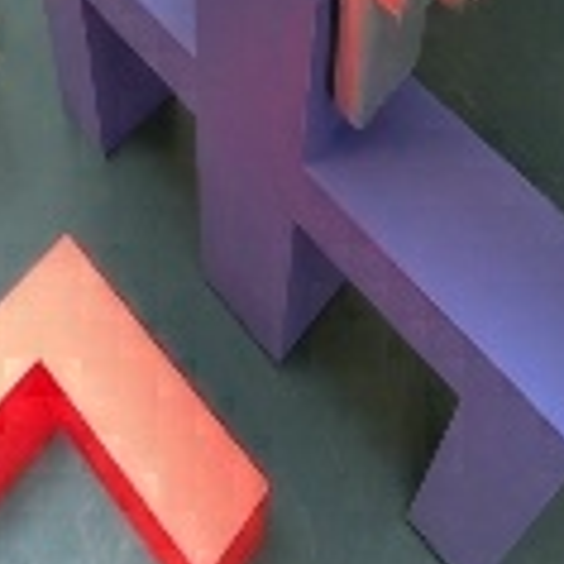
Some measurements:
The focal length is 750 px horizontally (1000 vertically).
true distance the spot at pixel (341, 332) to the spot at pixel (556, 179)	6.8 cm
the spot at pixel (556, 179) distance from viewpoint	20.9 cm
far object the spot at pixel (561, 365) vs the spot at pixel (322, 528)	The spot at pixel (322, 528)
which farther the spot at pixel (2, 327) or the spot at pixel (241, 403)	The spot at pixel (241, 403)
